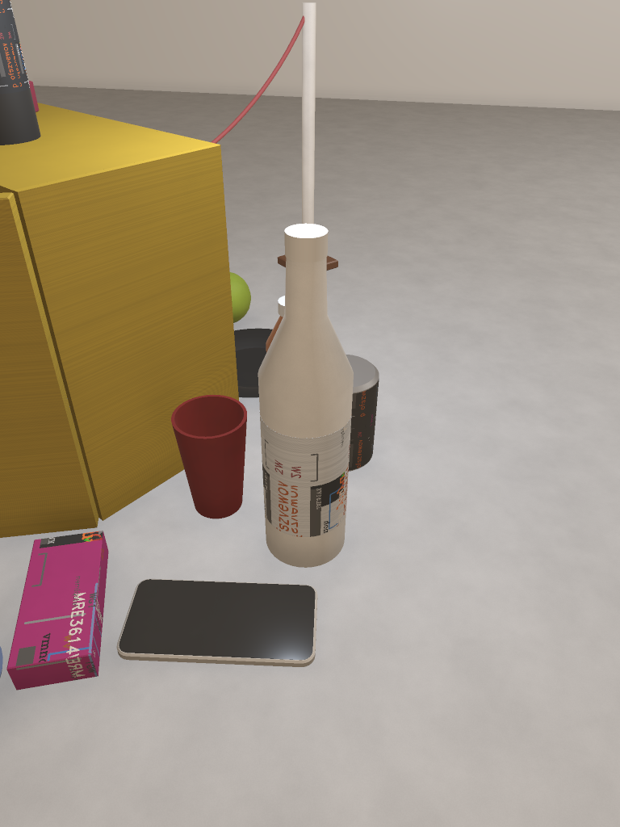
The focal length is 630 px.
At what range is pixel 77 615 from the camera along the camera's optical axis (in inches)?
19.54

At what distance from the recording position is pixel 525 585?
560 millimetres

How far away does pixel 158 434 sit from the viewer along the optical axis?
0.634m

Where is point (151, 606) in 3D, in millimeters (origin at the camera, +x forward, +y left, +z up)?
(529, 134, -163)

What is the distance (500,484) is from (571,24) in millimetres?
2369

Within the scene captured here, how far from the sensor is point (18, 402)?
0.517m

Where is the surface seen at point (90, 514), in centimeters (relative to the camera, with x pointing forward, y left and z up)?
(59.9, 21.0, -9.7)

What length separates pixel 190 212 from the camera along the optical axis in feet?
1.825

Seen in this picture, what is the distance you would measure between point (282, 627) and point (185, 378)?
26.4cm

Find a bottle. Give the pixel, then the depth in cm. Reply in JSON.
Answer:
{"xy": [305, 413], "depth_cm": 47.4}

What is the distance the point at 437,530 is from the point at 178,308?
32.8 centimetres

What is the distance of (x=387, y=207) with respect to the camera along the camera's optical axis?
1.436 meters

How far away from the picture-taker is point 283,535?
558 millimetres

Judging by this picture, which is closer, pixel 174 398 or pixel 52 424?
pixel 52 424

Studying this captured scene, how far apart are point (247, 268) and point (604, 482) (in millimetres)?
722

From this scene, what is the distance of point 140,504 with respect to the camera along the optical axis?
641mm

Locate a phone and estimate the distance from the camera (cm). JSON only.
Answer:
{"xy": [220, 623], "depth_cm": 51.6}

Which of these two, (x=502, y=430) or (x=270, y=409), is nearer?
(x=270, y=409)

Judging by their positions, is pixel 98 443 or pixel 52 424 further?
pixel 98 443
